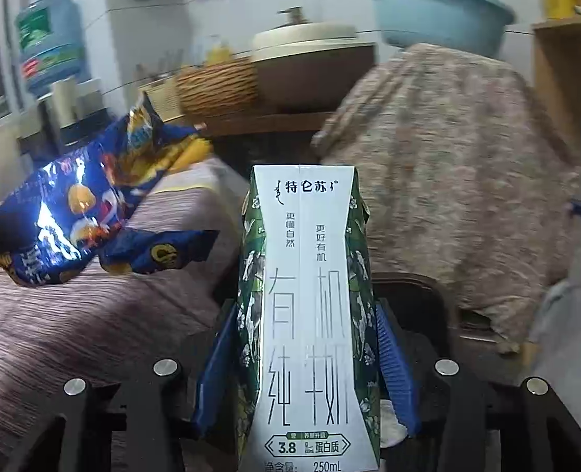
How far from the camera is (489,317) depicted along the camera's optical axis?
65.1 centimetres

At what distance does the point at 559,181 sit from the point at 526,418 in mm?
657

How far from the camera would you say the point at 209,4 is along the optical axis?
1023mm

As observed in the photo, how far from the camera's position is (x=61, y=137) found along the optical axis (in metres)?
0.888

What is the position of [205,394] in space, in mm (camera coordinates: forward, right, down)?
(74, -22, 41)

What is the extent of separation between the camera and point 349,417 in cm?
8.9

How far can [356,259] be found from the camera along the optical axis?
0.394 feet

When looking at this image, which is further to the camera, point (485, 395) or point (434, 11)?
point (434, 11)

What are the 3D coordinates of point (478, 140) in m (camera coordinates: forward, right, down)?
(0.479, 0.331, -0.167)

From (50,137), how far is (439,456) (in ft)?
4.129

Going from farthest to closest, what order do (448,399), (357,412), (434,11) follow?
(434,11)
(357,412)
(448,399)

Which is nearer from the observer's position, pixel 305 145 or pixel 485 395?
pixel 485 395

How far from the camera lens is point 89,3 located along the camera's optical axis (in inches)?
30.92

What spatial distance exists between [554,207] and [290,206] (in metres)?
0.625

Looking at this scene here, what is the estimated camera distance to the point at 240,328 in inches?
4.23

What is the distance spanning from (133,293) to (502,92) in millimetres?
608

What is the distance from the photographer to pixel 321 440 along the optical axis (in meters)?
0.084
